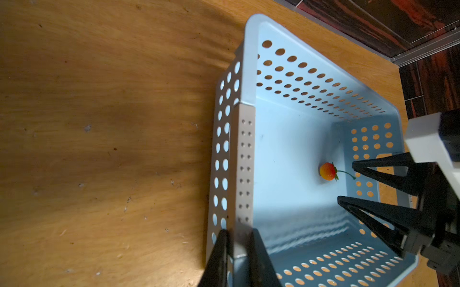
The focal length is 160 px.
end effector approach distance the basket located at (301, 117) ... 17.9 centimeters
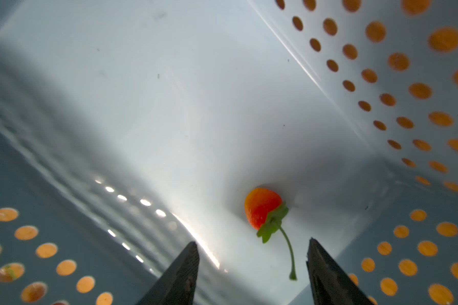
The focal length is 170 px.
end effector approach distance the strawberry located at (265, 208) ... 2.9 centimeters
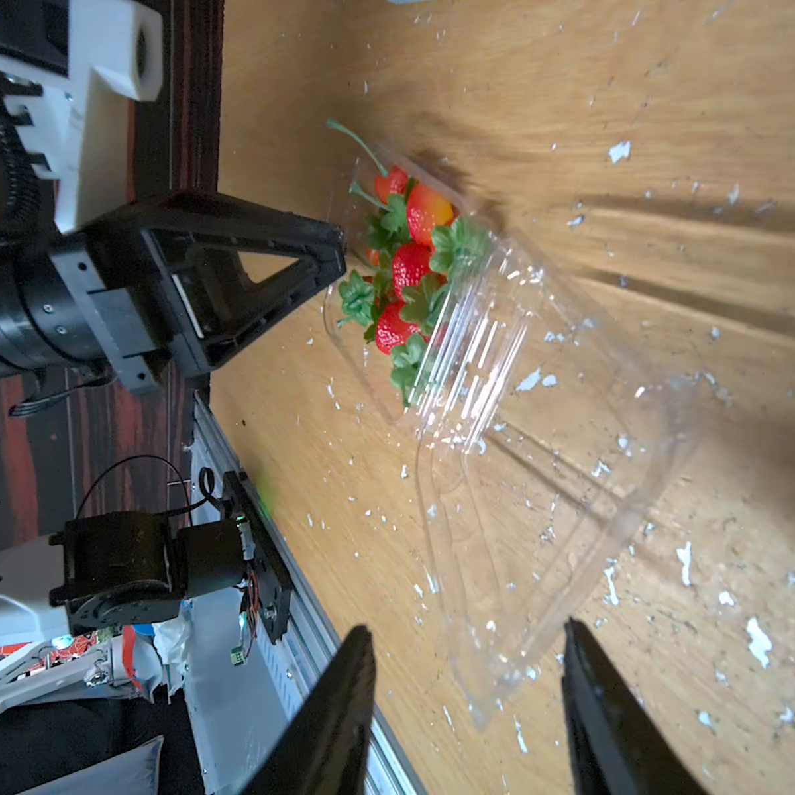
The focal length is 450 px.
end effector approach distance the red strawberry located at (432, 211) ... 14.0 centimeters
